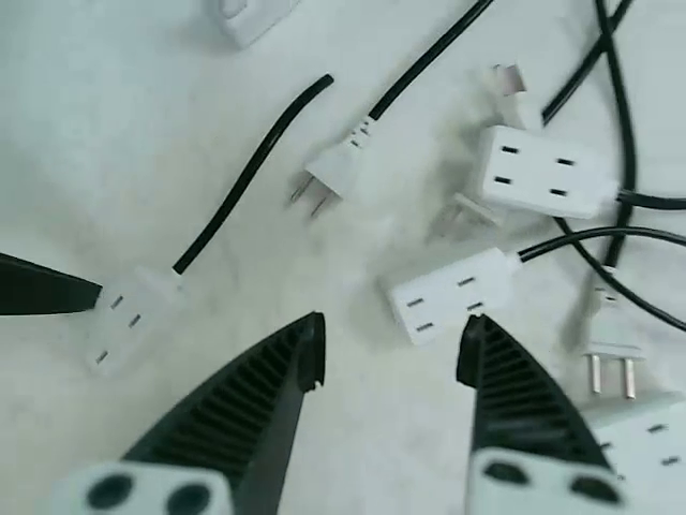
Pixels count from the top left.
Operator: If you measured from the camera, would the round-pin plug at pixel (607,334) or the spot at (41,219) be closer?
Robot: The round-pin plug at pixel (607,334).
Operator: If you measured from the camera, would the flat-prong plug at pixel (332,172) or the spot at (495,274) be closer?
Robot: The spot at (495,274).
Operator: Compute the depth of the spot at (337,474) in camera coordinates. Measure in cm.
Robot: About 21.3 cm.
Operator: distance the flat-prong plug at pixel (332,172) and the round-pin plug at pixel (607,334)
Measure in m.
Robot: About 0.138 m.
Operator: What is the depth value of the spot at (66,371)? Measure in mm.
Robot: About 230 mm.
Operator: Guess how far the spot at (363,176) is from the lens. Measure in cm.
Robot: About 22.8 cm.
